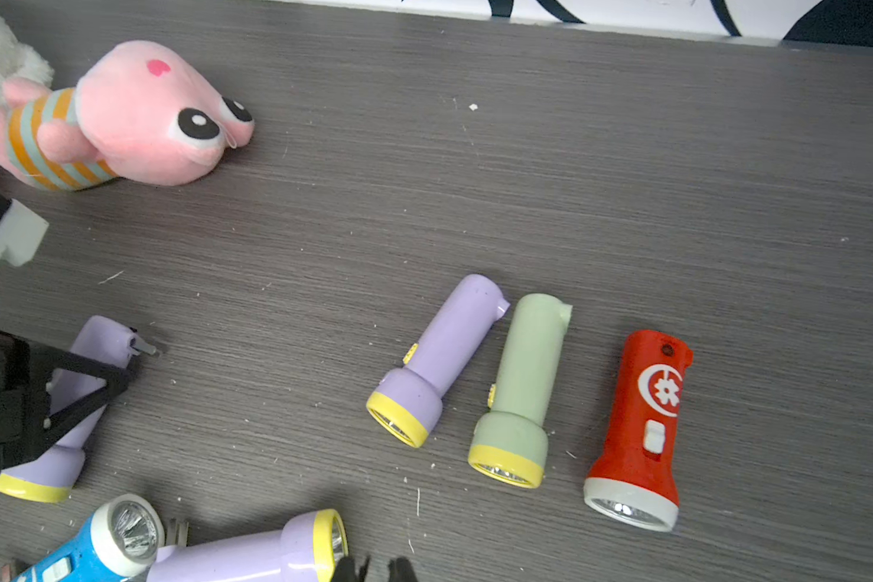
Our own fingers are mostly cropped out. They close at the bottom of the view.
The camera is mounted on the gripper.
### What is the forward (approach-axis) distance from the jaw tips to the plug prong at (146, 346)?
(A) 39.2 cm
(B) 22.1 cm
B

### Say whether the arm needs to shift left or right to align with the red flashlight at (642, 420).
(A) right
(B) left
A

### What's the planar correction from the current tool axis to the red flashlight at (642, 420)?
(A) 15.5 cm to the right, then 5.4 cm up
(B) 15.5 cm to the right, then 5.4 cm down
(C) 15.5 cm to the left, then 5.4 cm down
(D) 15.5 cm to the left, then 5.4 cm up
B

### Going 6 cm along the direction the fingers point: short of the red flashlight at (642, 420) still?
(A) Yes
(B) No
A

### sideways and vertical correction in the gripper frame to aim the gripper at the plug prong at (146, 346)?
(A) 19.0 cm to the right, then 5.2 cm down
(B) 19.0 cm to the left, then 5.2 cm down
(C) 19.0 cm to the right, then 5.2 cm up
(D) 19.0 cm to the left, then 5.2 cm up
B

